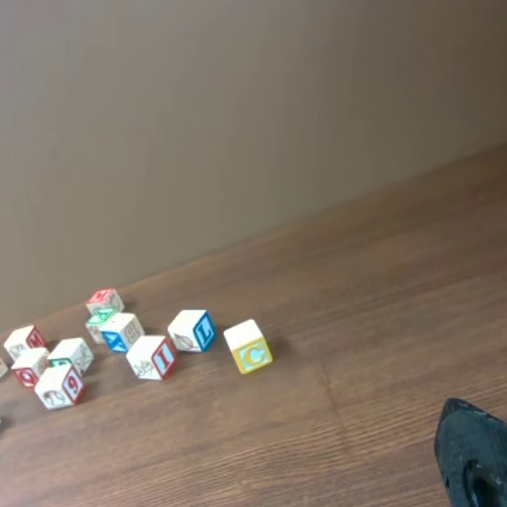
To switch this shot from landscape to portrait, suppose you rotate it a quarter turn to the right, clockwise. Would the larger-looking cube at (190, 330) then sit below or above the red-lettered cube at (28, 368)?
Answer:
Below
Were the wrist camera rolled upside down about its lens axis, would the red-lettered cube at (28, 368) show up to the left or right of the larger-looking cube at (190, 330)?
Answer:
Right
